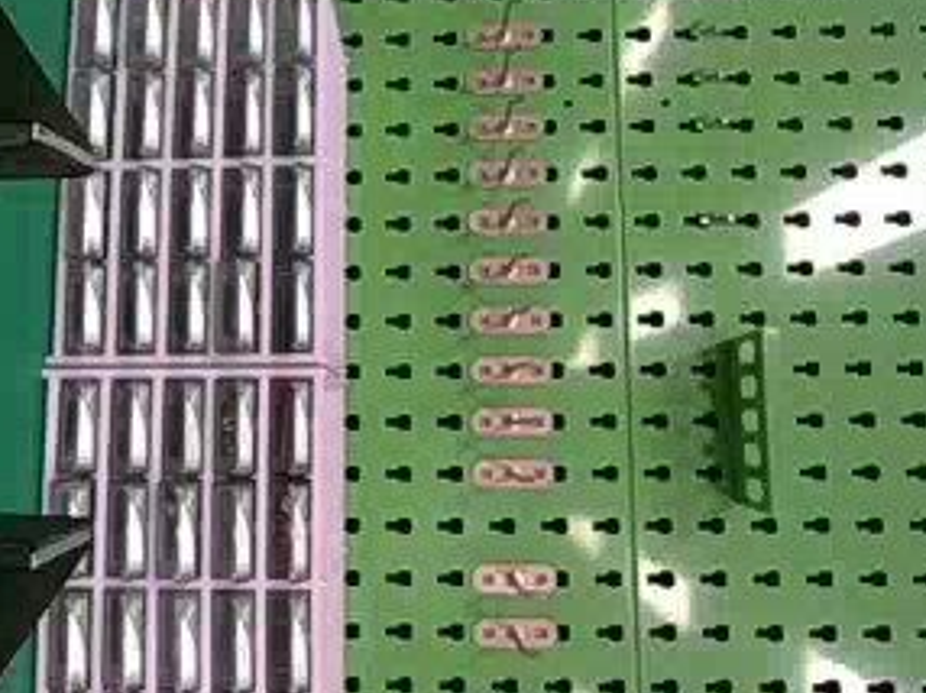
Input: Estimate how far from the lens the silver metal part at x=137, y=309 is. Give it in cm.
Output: Roughly 55.4 cm.
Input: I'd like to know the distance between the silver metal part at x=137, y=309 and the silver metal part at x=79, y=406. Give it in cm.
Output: Straight line: 8.8 cm.
